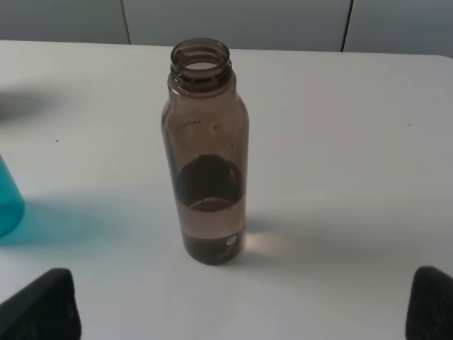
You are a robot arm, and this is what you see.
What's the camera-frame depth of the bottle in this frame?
30.8 centimetres.
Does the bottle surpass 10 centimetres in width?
No.
